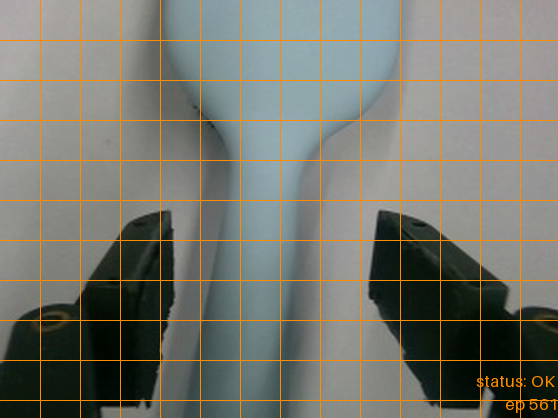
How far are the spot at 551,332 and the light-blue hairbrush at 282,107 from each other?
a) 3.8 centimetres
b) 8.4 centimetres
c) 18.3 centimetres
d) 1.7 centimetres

b

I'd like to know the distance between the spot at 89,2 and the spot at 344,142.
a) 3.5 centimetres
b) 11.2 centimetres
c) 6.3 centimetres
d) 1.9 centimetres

b

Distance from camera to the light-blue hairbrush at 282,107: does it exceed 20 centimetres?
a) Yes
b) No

b

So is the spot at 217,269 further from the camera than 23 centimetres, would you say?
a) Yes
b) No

b

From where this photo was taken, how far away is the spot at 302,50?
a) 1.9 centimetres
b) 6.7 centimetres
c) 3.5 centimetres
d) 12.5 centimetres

d

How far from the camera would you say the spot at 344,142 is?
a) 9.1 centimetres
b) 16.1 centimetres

b

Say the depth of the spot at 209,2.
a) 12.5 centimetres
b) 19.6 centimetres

a

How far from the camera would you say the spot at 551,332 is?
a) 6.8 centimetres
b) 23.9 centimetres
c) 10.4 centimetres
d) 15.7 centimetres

a

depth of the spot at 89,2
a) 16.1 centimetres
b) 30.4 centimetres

a

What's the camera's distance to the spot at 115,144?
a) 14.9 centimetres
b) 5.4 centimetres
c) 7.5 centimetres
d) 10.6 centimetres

a

